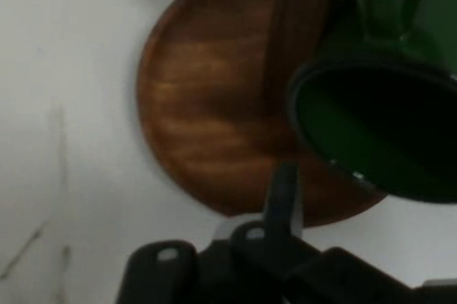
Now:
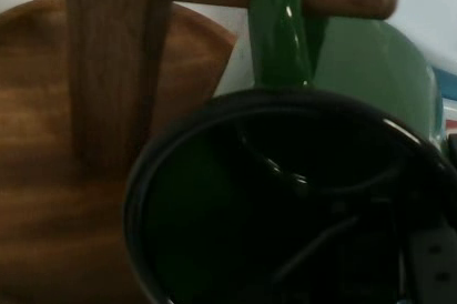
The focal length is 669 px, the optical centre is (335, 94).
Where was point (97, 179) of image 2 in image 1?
[280, 109]
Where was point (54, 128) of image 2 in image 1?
[244, 71]
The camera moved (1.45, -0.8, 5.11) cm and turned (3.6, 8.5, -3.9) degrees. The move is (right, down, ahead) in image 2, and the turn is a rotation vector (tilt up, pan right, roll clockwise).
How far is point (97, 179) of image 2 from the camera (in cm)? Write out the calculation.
Match in image 1: (280, 109)
Lens distortion: small
Without the rotation = (280, 109) rotated by (-3.6, -8.5, 3.9) degrees = (175, 145)
Shift in x = 175 − 97 = 78 px
Pixels from centre = 175 − 335 = -160 px
Depth = (focal length × move right − pixels from centre × move ahead) / shift = (669 × 1.45 − (-160) × 5.11) / 78 = (970.05 − (-817.6)) / 78 = 1787.65 / 78 = 22.9 cm
